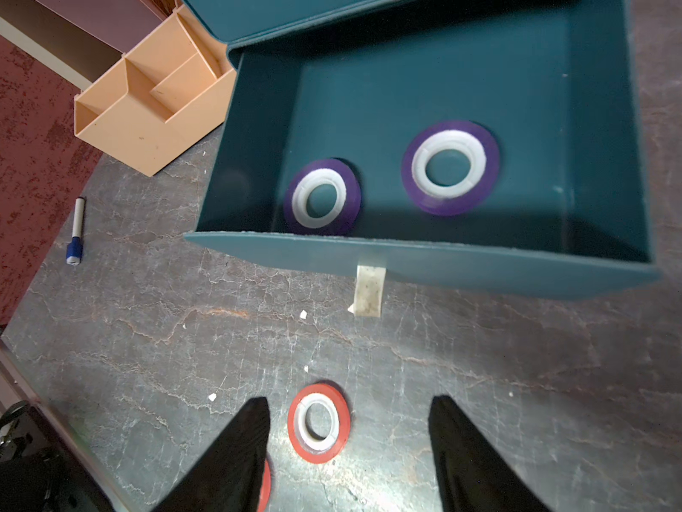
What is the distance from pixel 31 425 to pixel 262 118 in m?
0.437

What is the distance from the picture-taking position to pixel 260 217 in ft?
0.650

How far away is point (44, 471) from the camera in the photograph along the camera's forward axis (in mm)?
302

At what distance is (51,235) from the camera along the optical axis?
50.7cm

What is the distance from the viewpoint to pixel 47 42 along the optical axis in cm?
31.0

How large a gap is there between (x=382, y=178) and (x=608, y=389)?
0.187 meters

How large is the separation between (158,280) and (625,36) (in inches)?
16.54

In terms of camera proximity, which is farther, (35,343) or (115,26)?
(35,343)

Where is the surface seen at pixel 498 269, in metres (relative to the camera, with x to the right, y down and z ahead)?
(0.058, 0.005, 0.105)

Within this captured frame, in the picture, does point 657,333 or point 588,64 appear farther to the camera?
point 657,333

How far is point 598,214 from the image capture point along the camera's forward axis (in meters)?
0.116

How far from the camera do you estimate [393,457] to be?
8.28 inches

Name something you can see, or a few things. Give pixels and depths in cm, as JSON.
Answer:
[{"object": "blue-capped marker", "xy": [74, 233], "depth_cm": 42.7}, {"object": "compartment box", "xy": [149, 101], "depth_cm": 33.5}, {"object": "red roll", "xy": [319, 423], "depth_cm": 23.6}]

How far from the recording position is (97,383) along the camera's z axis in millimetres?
338

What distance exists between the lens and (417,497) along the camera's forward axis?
0.199 metres

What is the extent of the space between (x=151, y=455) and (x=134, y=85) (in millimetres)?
368

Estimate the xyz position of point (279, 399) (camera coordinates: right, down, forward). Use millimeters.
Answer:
(-54, 116, 253)

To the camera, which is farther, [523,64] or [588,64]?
[523,64]
